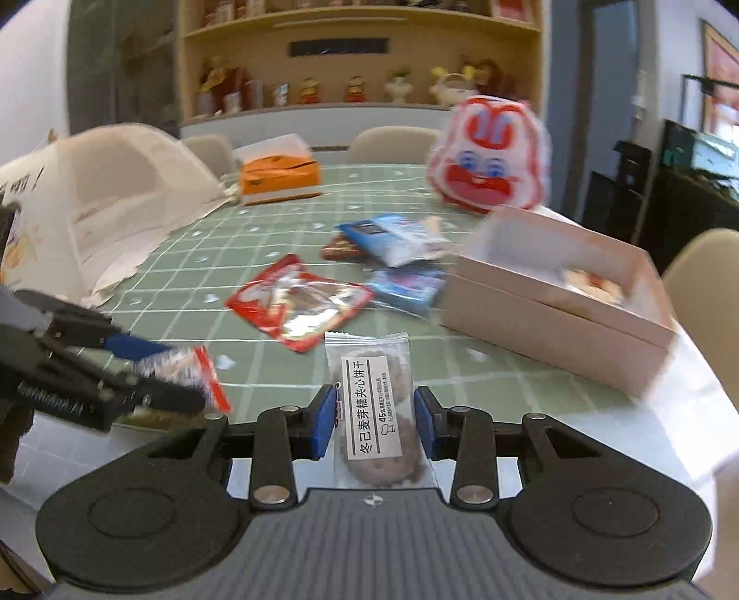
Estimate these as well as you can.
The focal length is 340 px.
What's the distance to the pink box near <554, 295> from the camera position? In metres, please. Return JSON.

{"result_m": 0.23}

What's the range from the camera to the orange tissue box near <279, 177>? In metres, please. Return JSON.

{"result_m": 0.59}

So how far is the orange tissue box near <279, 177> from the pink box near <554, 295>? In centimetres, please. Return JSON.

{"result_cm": 53}

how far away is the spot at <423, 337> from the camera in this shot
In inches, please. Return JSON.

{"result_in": 11}

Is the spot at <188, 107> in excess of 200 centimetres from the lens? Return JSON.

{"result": false}

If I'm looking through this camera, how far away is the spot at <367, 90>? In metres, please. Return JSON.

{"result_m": 1.42}

